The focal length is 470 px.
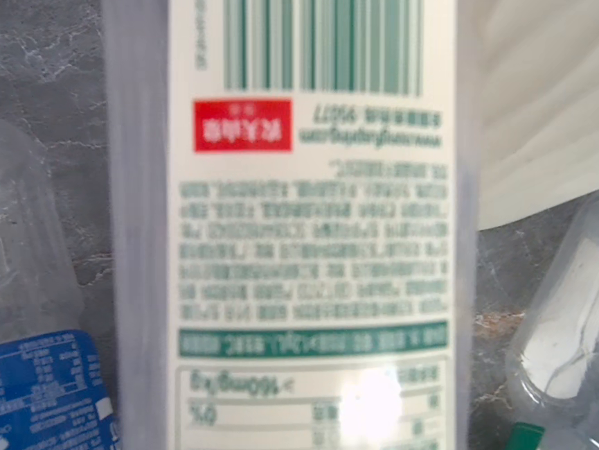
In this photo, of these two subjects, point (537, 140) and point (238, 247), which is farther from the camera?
point (537, 140)

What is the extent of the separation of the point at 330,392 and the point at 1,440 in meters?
0.110

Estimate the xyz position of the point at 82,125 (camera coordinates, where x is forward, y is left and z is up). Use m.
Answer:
(0.213, 0.098, 0.041)

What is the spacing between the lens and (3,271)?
140 mm

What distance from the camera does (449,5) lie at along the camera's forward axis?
0.218 feet

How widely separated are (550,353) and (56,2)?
0.264 meters

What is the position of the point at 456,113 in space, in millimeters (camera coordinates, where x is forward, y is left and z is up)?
(66, -21, 14)

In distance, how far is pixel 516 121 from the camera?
0.404 feet

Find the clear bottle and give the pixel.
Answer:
[304, 292]

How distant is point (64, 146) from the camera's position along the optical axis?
20.9cm

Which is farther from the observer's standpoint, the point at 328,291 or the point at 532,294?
the point at 532,294

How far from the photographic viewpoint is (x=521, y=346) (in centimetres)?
20.7

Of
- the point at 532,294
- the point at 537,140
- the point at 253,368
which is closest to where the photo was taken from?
the point at 253,368

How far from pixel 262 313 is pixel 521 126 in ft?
0.312

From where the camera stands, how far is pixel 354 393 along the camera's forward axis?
62mm

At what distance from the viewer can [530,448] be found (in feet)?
0.575

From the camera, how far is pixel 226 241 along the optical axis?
0.197ft

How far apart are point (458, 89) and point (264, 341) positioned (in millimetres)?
41
